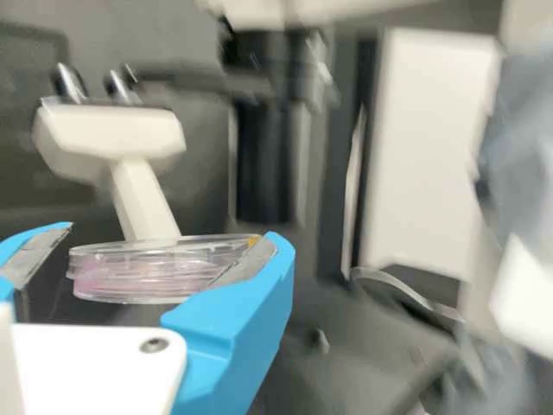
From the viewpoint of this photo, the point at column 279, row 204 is 0.22 meters away.
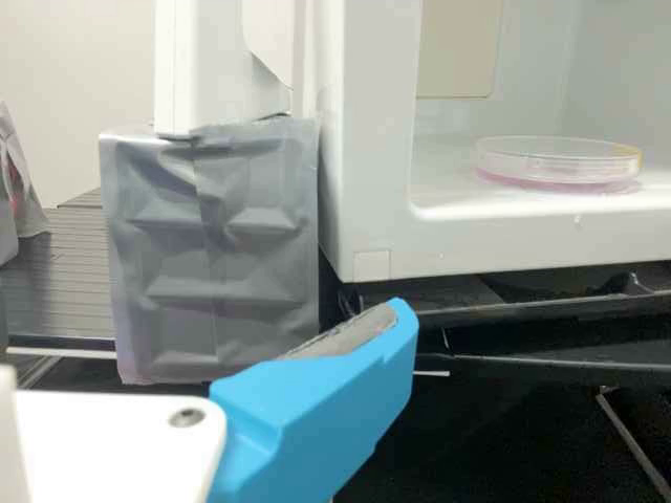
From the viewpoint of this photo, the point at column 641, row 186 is 0.29 meters away.
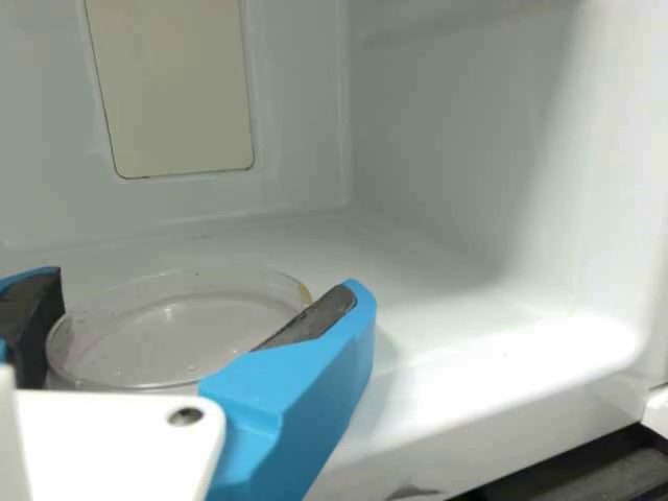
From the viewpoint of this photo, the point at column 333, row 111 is 0.36 meters away.
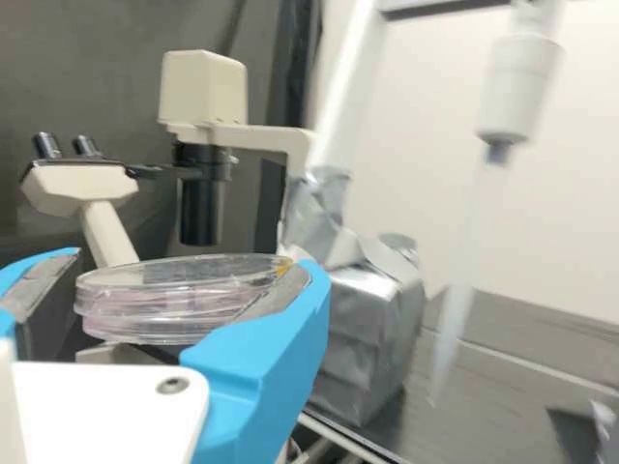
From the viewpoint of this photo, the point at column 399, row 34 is 1.01 meters away.
